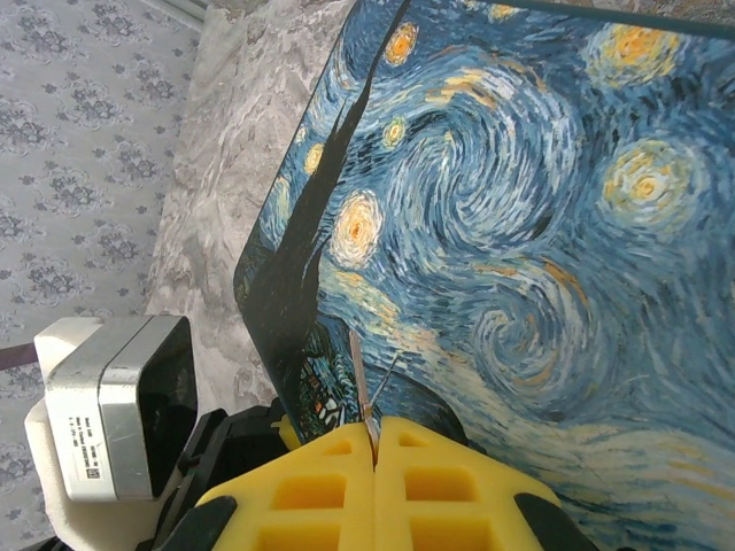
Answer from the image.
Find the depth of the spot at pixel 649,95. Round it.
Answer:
0.07 m
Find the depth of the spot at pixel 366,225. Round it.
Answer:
0.13 m
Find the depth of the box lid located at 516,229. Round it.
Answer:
0.09 m
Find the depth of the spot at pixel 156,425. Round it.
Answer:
0.12 m
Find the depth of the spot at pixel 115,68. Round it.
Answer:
0.59 m
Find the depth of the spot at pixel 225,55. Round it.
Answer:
0.50 m
